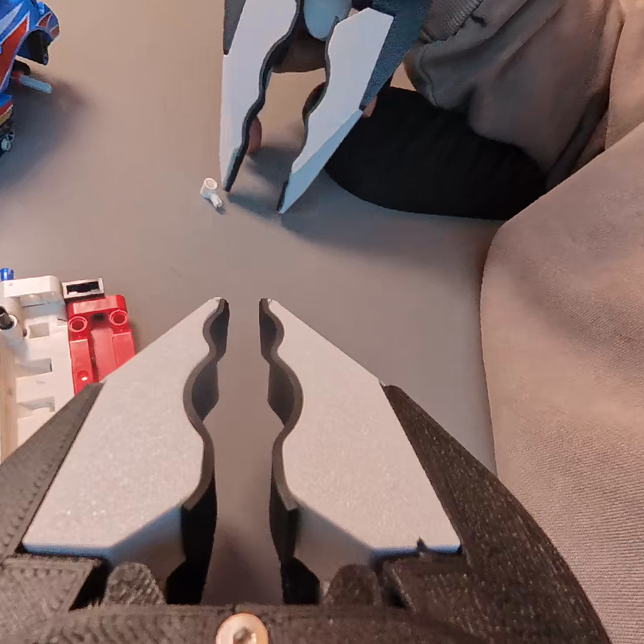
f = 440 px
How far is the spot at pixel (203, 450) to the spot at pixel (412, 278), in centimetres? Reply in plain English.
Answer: Around 21.7 cm.
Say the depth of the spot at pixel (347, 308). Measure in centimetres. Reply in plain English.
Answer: Close to 23.9 cm.
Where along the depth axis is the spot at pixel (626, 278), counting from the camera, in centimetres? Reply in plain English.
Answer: It's about 22.2 cm away.
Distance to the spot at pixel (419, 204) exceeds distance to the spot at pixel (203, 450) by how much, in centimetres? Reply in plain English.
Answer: Roughly 23.5 cm farther from the camera.
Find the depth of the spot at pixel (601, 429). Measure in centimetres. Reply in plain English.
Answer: Around 19.6 cm.
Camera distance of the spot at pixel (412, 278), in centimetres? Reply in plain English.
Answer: The depth is 27.5 cm.
